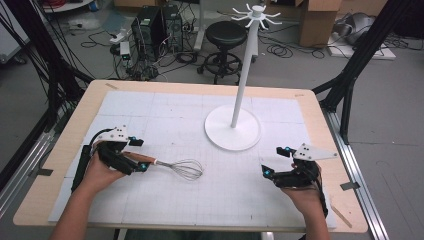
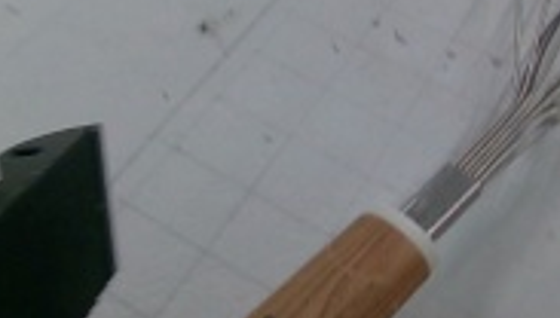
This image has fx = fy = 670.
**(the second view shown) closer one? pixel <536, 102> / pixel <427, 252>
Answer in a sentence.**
Pixel <427, 252> is in front.

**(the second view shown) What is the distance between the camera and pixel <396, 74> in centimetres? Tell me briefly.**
Roughly 19.5 cm.

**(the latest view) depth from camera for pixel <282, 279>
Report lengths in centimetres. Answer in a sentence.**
It's roughly 16.0 cm from the lens.

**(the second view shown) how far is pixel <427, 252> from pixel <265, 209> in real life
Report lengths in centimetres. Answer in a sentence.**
I get 4.6 cm.

